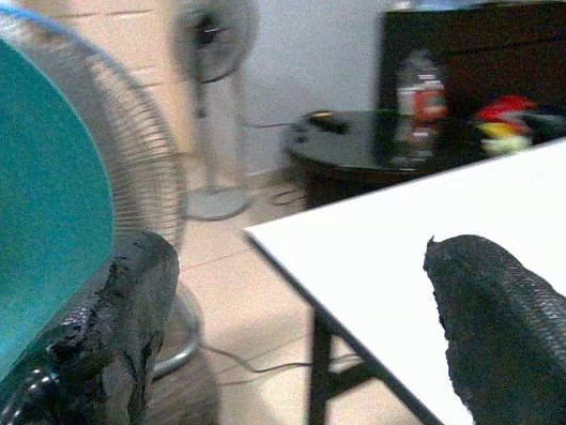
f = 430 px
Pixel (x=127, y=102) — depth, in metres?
0.528 metres
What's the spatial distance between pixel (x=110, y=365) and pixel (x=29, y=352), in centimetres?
1.1 centimetres
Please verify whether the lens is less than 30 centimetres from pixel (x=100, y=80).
no
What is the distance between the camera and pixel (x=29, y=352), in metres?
0.059 metres
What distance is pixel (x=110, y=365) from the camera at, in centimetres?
6.3 centimetres
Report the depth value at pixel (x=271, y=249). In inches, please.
17.9 inches
